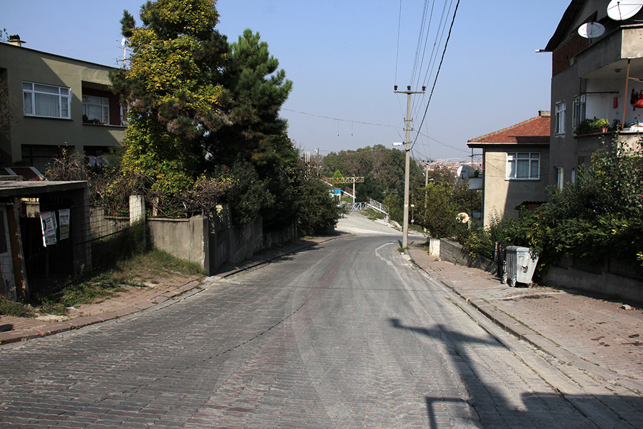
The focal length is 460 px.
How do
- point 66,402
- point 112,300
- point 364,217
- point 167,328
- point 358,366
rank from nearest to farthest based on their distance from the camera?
1. point 66,402
2. point 358,366
3. point 167,328
4. point 112,300
5. point 364,217

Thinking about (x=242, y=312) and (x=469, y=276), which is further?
(x=469, y=276)

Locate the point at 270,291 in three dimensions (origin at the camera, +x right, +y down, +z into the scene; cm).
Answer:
(-138, 208, 1231)

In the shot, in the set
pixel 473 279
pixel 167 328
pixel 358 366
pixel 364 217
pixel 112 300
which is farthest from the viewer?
pixel 364 217

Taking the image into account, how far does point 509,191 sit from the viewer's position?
1047 inches

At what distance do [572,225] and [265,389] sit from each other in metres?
9.32

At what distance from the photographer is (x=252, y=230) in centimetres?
2197

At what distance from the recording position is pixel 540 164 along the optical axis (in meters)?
26.1

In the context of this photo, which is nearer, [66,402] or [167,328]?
[66,402]

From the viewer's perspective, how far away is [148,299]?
10.4 m

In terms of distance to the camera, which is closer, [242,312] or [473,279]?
[242,312]

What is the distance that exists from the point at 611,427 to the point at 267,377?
3.81 m

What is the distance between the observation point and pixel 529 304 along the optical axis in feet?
34.3

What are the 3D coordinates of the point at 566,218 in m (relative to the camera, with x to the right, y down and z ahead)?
(6.44, 0.12, 12.03)

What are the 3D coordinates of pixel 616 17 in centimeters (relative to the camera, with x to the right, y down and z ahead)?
(929, -619, 1443)

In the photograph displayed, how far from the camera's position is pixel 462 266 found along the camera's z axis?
20281 millimetres

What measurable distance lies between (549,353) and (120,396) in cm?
611

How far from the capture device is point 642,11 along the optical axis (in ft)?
50.8

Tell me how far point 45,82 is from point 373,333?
2033cm

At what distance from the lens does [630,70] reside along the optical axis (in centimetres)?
1552

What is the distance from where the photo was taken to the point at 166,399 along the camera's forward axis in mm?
5043

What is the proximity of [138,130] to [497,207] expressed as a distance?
65.4ft

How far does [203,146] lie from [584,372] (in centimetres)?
1593
